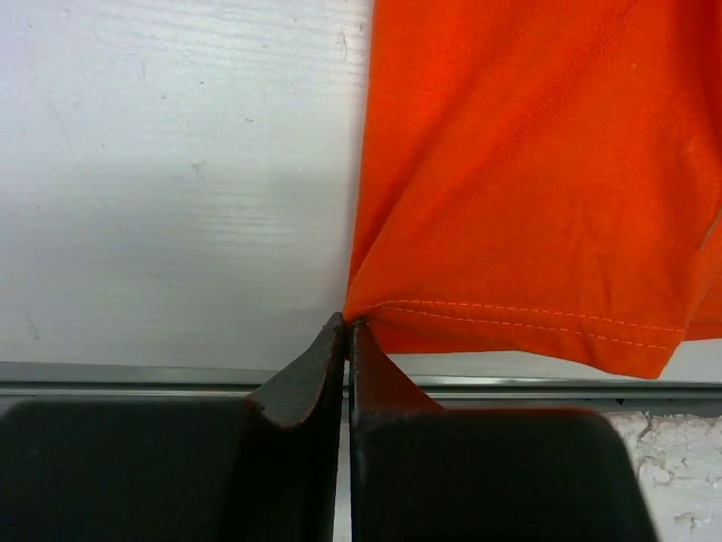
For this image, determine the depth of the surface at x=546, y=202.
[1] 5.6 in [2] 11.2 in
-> 1
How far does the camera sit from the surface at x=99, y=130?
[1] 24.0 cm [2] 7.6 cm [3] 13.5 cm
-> 3
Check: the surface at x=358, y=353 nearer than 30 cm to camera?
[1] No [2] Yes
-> 2
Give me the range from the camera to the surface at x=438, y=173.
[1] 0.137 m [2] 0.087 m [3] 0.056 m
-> 1
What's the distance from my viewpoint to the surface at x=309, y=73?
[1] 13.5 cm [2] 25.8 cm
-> 1
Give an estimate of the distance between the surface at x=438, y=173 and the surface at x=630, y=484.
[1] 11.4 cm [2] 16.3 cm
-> 1
